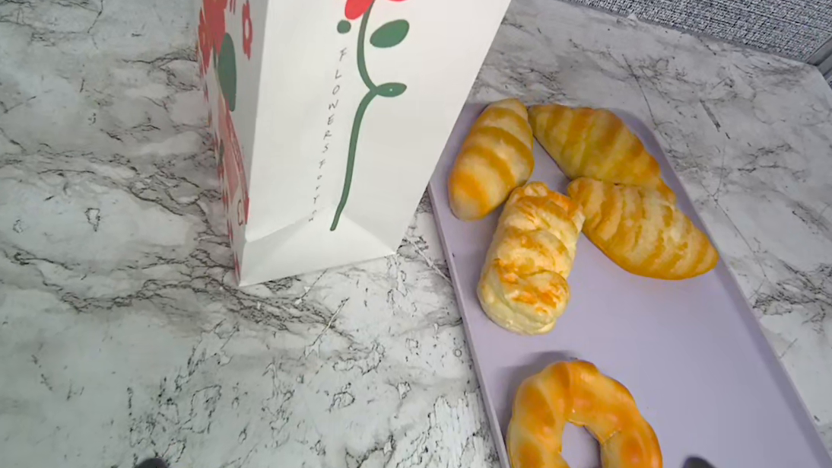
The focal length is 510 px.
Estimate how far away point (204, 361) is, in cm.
29.4
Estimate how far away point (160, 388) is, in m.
0.28
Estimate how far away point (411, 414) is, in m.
0.32
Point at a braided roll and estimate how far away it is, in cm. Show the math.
Position in the image: (529, 257)
Opposite edges: (512, 331), (553, 191)
Span in pixels = √((553 - 512)² + (331 - 191)²) = 146 px
Real span ≈ 10.2 cm
Distance from the camera = focal length × real span / span in pixels = 510 × 10.2 / 146 = 35.6 cm
